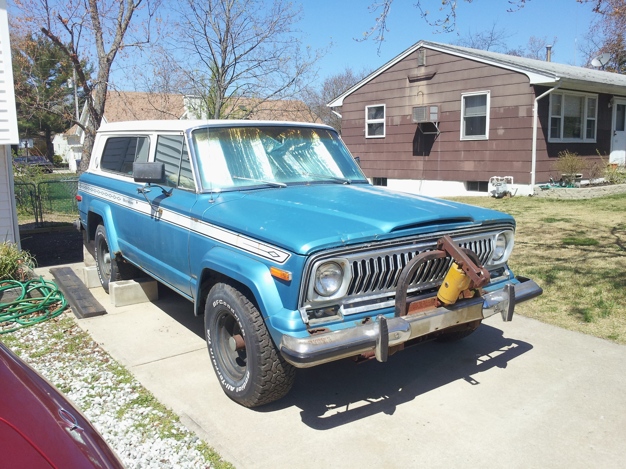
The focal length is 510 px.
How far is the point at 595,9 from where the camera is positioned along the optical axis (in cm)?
799

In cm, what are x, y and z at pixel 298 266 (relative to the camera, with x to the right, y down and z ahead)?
(-9, 19, 303)

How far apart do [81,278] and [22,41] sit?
7.94m

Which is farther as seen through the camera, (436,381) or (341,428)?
(436,381)

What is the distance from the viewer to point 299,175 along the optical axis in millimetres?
4637

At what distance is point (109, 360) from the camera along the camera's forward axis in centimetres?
444

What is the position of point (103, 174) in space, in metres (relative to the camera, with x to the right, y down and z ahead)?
(-2.59, -0.75, 6.33)

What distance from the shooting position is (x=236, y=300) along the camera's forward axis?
11.3 ft

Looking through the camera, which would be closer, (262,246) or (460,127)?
(262,246)

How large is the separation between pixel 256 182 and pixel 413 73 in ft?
44.6

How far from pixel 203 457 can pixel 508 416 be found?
2.03 metres

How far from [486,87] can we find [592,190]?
13.2 feet

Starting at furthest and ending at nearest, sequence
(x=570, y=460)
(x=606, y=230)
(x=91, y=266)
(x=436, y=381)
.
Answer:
(x=606, y=230)
(x=91, y=266)
(x=436, y=381)
(x=570, y=460)

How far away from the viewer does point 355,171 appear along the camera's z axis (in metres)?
5.07

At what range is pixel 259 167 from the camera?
14.7 ft

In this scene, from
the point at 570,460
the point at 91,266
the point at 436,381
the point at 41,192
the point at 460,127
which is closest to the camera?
the point at 570,460

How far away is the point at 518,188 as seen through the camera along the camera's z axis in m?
14.2

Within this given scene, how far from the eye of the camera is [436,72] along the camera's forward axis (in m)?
15.8

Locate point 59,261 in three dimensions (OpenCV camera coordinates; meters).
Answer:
(-4.11, 0.45, 8.32)

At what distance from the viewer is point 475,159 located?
15281mm

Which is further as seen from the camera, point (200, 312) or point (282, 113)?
point (282, 113)

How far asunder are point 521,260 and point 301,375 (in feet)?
14.2

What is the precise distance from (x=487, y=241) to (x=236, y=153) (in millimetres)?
2216
